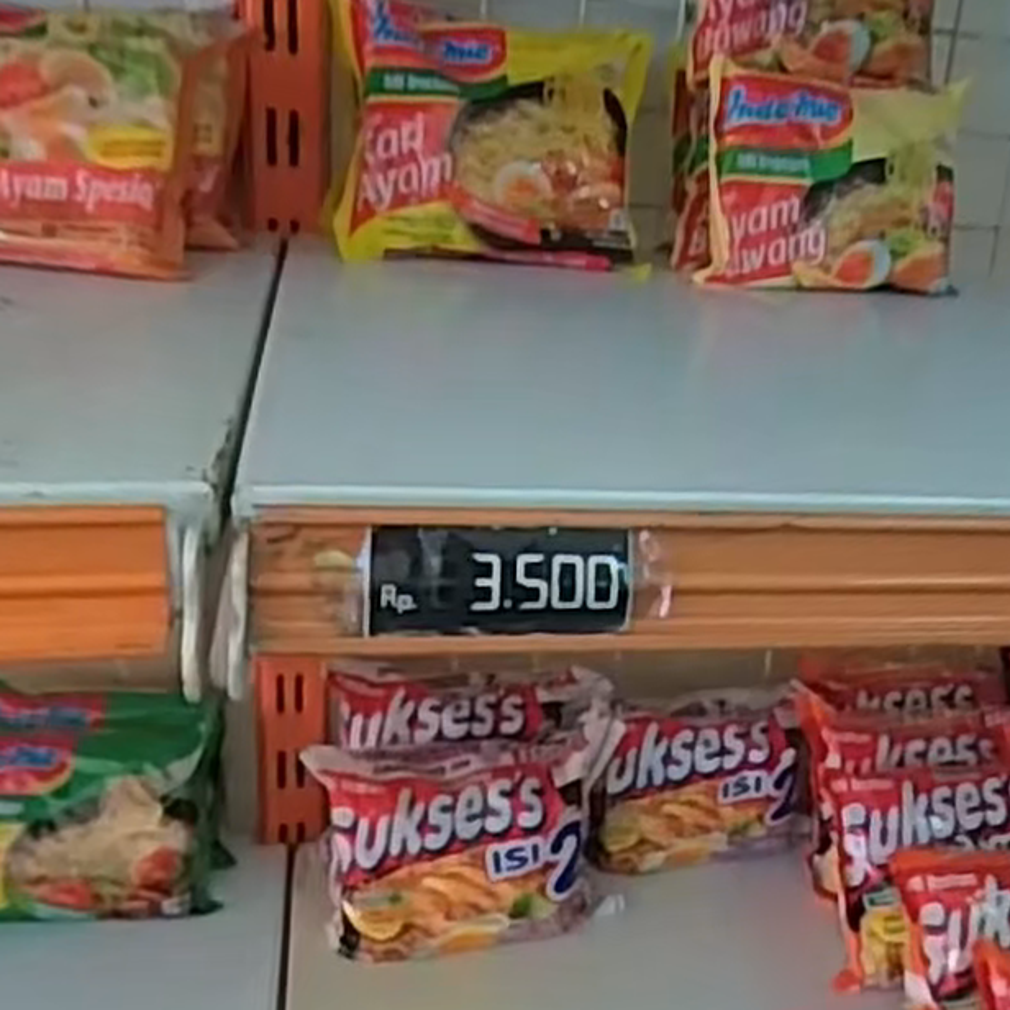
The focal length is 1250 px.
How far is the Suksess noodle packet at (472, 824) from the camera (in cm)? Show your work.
Opposite edges: (299, 756), (598, 756)
Physical size ≈ 15.8 cm
Size in pixels = 598 − 299 = 299 px
Distance from the camera = focal length × physical size / size in pixels = 1250 × 15.8 / 299 = 66.1 cm
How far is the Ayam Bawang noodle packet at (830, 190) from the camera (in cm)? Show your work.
Opposite edges: (708, 171), (954, 192)
Physical size ≈ 11.7 cm
Size in pixels = √((954 − 708)² + (192 − 171)²) = 247 px
Distance from the camera = focal length × physical size / size in pixels = 1250 × 11.7 / 247 = 59.2 cm
